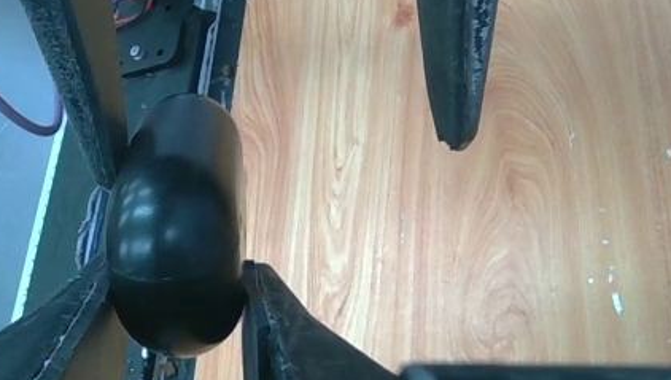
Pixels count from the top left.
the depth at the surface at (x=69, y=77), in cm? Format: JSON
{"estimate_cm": 11.7}
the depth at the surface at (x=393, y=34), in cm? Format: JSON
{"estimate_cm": 41.1}
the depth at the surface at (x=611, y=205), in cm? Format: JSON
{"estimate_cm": 32.3}
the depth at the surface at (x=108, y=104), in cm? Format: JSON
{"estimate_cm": 12.8}
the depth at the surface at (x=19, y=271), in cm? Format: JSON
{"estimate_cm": 47.2}
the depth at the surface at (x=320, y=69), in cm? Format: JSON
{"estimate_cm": 42.5}
